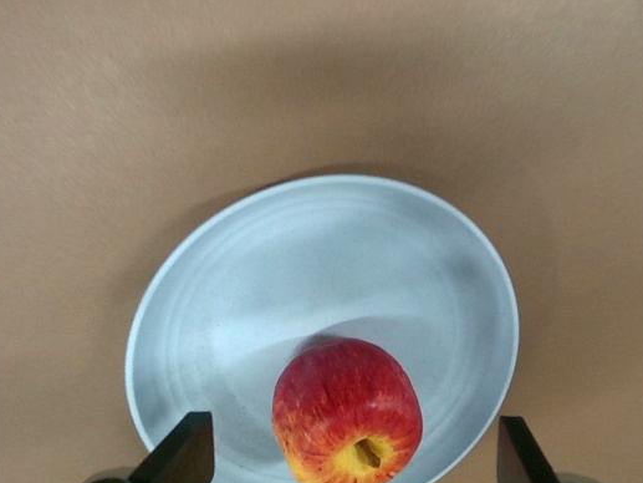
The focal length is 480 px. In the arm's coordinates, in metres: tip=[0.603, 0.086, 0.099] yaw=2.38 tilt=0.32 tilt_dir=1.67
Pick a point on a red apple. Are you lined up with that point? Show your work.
Red apple: pixel (347, 416)
Where the gripper would land: (329, 354)
Gap right in the image ≈ 0.004 m
Gap up in the image ≈ -0.017 m
Image right, in the arm's axes = (cos(yaw), sin(yaw)) = (cos(2.38), sin(2.38)) = (-0.724, 0.690)
Image up, in the arm's axes = (-sin(yaw), cos(yaw)) = (-0.690, -0.724)
Move = gap right · image right + gap up · image up = 0.004 · (-0.724, 0.690) + (-0.017) · (-0.690, -0.724) = (0.009, 0.015) m
Goal = tip + move = (0.603, 0.086) + (0.009, 0.015) = (0.612, 0.101) m
Distance to move = √(0.009² + 0.015²) = 0.017 m
Lined up (within 0.02 m)? 0.017 < 0.02, so yes
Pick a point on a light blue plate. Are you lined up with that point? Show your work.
Light blue plate: pixel (321, 257)
Where the gripper would land: (329, 354)
Gap right in the image ≈ 0.003 m
Gap up in the image ≈ 0.039 m
Image right, in the arm's axes = (cos(yaw), sin(yaw)) = (cos(2.38), sin(2.38)) = (-0.724, 0.690)
Image up, in the arm's axes = (-sin(yaw), cos(yaw)) = (-0.690, -0.724)
Move = gap right · image right + gap up · image up = 0.003 · (-0.724, 0.690) + 0.039 · (-0.690, -0.724) = (-0.029, -0.026) m
Goal = tip + move = (0.603, 0.086) + (-0.029, -0.026) = (0.574, 0.060) m
Distance to move = √((-0.029)² + (-0.026)²) = 0.039 m
Lined up (within 0.02 m)? 0.039 ≥ 0.02, so no
